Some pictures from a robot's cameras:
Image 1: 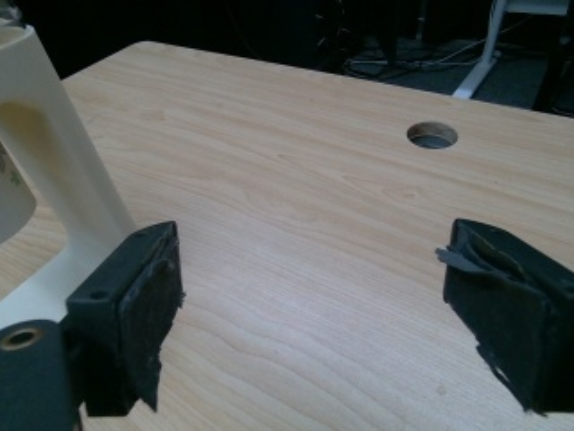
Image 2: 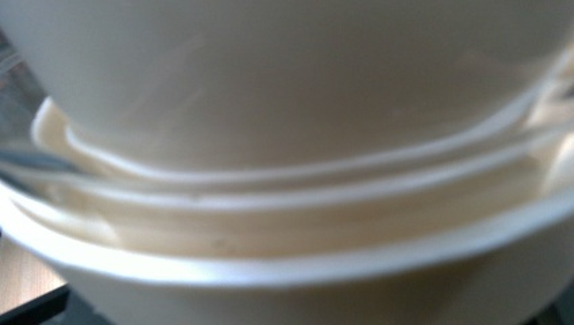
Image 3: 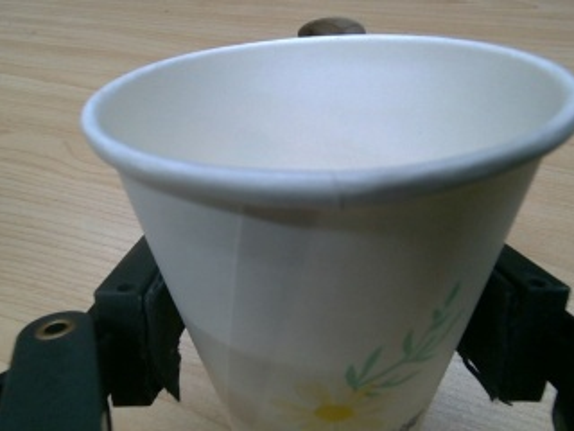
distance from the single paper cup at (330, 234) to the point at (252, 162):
5.2 cm
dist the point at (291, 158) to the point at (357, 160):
1.6 cm
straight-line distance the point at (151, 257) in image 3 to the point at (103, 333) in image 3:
1.7 cm
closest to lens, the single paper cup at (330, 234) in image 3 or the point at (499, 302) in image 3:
The single paper cup at (330, 234) in image 3
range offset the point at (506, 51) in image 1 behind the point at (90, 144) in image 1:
175.3 cm
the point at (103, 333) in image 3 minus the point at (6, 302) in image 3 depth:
-9.1 cm
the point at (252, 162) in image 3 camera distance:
9.1 cm
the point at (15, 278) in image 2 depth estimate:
26.1 cm
